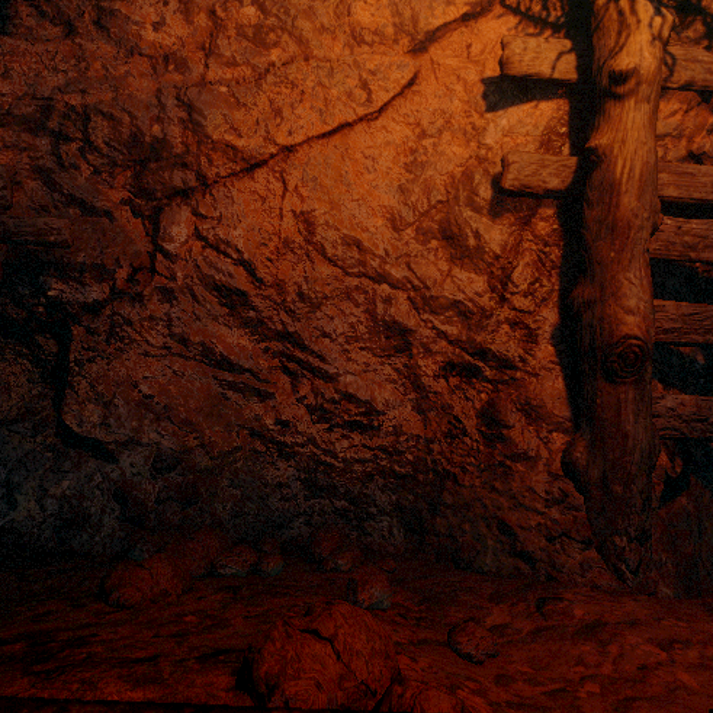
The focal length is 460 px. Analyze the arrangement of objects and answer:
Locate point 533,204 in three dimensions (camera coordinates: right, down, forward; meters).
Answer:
(1.03, -0.89, 2.89)

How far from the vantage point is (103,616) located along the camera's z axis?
1.37 meters

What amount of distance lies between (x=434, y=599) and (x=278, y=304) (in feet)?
6.07

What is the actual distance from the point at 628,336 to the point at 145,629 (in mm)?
2327

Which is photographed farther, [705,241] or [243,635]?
[705,241]

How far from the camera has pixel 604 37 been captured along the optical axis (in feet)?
8.77

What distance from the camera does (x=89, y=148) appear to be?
2814 millimetres

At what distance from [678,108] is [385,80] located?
5.87 feet

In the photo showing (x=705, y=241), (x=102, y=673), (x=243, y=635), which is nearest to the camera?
(x=102, y=673)

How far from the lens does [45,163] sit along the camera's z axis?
275 cm

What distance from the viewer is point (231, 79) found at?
295cm

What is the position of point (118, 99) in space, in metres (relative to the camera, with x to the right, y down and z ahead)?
(-1.53, -1.63, 2.90)

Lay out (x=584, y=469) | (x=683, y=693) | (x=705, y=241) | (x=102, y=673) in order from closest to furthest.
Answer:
(x=102, y=673) → (x=683, y=693) → (x=584, y=469) → (x=705, y=241)

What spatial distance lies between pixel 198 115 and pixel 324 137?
0.81 metres

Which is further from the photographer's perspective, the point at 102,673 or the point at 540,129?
the point at 540,129

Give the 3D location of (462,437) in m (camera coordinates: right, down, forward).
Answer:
(0.62, 0.49, 2.81)

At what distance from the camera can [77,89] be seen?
2.84m

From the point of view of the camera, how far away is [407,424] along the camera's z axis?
2.96 m

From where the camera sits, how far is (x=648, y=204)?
2.48 meters

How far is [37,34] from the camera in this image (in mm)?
2873

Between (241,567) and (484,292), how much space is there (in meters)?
2.04

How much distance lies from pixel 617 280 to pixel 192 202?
7.86 ft
